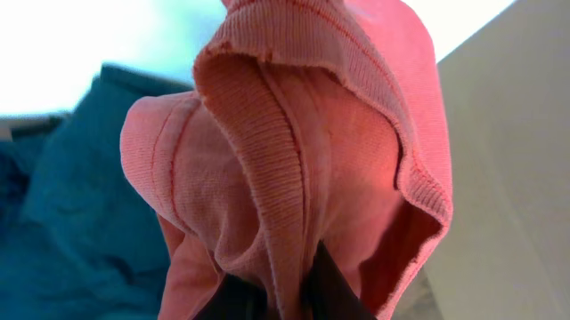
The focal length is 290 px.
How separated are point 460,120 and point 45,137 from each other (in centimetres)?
50.9

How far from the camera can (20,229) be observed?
0.228 meters

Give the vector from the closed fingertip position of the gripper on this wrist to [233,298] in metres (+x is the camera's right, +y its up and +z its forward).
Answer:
(-0.010, 0.006, -0.035)

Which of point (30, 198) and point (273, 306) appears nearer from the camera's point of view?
point (273, 306)

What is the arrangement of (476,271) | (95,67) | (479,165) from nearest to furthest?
1. (95,67)
2. (479,165)
3. (476,271)

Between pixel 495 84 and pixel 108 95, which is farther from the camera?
pixel 495 84

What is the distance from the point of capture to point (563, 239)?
14.02 inches

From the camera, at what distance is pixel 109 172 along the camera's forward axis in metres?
0.251

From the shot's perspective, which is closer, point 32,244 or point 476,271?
point 32,244

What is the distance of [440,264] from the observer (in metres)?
0.507

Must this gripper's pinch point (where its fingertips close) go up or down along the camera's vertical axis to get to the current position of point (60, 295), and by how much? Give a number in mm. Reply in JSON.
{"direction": "down", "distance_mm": 70}

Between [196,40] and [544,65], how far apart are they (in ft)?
1.290

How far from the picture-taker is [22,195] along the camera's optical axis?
0.792 ft

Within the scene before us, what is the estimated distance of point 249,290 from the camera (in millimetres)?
63

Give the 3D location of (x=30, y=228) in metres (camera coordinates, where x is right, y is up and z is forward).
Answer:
(-0.203, -0.056, 0.230)

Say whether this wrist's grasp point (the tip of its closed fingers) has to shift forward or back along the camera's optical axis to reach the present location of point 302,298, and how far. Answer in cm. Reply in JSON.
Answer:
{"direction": "back", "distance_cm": 2.7}

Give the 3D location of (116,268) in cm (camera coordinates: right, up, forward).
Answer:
(-13.6, -9.0, 23.4)

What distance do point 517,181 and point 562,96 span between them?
117 mm

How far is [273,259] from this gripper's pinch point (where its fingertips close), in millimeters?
33

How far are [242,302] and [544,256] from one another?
1.598ft

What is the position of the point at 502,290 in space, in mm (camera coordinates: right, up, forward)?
(333, -199, 432)

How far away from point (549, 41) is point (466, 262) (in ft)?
1.108

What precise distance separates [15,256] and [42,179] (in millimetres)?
62

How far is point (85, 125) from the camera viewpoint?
256mm

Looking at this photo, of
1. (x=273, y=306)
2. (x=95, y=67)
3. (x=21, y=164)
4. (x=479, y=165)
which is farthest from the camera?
(x=479, y=165)

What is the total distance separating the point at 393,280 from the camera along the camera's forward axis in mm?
124

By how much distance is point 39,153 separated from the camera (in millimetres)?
257
